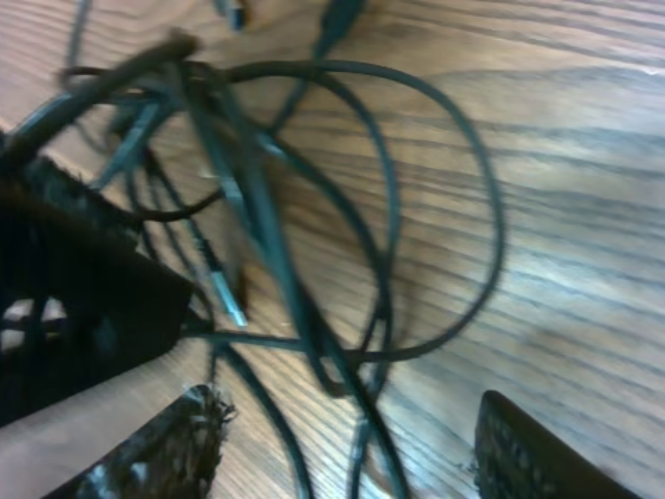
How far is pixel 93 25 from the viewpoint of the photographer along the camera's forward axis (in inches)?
11.49

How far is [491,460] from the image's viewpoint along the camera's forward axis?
0.276ft

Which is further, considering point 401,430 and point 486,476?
point 401,430

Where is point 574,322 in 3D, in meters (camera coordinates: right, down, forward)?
(0.078, 0.023, 0.140)

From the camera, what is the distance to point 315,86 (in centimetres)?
19.7

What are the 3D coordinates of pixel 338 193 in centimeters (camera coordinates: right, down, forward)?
(0.3, -2.3, 18.9)

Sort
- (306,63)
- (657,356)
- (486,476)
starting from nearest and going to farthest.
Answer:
(486,476) → (657,356) → (306,63)

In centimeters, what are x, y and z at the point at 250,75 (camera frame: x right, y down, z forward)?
(-3.9, -8.3, 21.6)

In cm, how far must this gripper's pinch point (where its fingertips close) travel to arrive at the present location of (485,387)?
7.9

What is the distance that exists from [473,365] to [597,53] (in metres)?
0.11

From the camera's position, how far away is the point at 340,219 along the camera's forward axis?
0.617 feet

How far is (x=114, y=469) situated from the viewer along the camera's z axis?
0.204 ft

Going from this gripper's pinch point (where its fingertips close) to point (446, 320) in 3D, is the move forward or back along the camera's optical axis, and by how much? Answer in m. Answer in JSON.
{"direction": "forward", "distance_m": 0.068}

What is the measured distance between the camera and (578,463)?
0.204ft

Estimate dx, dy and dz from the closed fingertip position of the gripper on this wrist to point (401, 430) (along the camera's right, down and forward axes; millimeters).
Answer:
(22, 35, 77)

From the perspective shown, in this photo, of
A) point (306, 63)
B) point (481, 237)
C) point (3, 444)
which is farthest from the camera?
point (3, 444)

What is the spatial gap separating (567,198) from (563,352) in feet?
0.16

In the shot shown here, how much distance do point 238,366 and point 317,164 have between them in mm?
103

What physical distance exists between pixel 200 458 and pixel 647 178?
0.14m

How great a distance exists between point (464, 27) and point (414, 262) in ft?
0.29

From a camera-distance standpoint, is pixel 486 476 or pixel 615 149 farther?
pixel 615 149

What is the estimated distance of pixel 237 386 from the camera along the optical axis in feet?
0.71

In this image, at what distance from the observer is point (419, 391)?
16.8cm

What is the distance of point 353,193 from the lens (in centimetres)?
18.5

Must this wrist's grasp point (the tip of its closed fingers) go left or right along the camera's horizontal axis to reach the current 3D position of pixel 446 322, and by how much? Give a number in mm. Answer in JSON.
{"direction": "right", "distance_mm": 37}

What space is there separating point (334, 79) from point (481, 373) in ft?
0.43

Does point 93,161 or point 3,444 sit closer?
point 93,161
